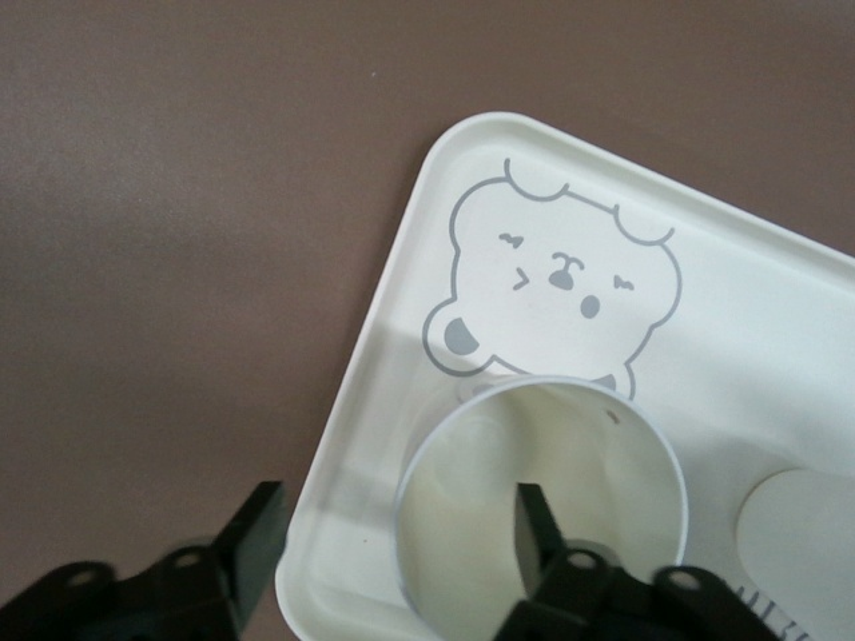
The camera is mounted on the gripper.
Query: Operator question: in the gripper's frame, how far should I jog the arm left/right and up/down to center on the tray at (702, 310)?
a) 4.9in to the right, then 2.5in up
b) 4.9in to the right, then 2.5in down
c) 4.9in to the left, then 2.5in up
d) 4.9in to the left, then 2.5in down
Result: a) 4.9in to the right, then 2.5in up
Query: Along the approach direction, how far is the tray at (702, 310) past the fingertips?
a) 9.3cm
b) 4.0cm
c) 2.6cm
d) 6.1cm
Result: d) 6.1cm
